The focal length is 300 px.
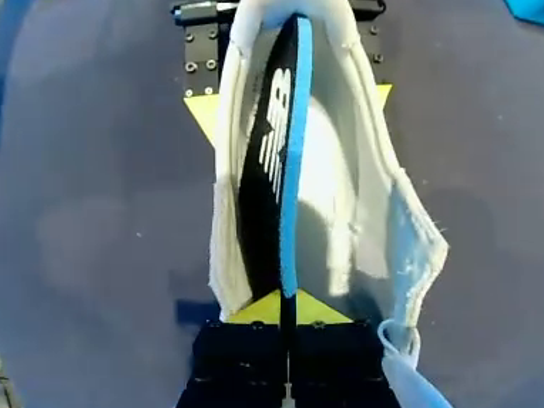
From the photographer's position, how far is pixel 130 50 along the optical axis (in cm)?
20.7

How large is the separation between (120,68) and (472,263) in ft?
1.070

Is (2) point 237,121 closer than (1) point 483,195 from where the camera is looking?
Yes

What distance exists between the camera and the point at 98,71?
206 millimetres

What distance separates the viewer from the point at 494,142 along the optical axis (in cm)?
20.1

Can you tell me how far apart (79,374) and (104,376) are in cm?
3.2

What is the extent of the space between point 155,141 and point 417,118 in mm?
196

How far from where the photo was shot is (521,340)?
192 mm

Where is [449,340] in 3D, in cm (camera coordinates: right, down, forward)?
(14.1, 11.5, 19.5)

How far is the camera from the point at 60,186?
20.2 cm

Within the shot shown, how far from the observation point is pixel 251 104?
0.132m

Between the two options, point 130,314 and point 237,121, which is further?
point 130,314

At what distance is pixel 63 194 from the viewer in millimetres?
202

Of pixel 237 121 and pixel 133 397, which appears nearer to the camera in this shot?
pixel 237 121

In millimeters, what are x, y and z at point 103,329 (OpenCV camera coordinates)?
(-135, 102, 197)

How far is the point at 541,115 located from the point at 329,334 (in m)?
0.307

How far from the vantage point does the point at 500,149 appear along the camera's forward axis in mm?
200
